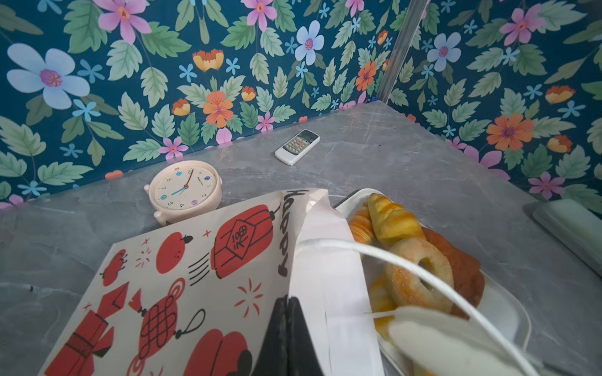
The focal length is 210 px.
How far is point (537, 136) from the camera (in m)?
0.49
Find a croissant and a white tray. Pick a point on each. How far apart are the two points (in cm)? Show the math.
Croissant: at (396, 225), depth ≈ 31.7 cm
White tray: at (500, 307), depth ≈ 32.2 cm
Difference across the image ≈ 20.2 cm
Depth difference = 32.2 - 31.7 = 0.5 cm
Straight-line distance = sqrt(difference across the image^2 + depth difference^2) = sqrt(20.2^2 + 0.5^2) = 20.2 cm
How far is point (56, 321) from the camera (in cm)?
27.8
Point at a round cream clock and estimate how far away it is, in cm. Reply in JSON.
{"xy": [185, 188], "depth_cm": 39.5}
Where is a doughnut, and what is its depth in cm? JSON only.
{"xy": [410, 293], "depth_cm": 25.0}
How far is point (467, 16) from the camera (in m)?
0.52
